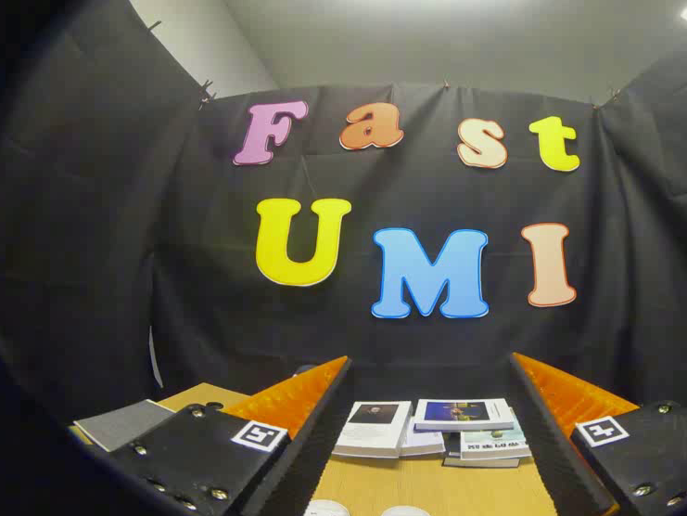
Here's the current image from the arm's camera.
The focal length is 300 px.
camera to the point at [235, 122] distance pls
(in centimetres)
118.8 centimetres from the camera.
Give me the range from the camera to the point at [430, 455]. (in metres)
0.527 metres.
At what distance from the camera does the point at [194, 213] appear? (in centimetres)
Depth: 111.4 centimetres.
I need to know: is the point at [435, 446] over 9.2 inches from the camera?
Yes.
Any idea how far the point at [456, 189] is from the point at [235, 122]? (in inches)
Just about 40.0 inches.
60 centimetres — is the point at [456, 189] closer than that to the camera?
No.
